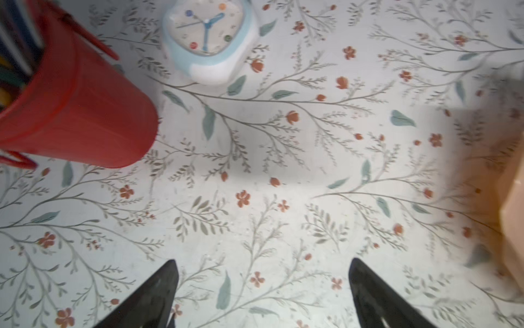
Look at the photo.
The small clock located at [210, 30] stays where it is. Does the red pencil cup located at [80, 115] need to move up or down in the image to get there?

Up

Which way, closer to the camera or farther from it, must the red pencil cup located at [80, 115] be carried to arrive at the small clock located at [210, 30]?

Farther

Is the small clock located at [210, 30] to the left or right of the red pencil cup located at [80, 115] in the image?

Right

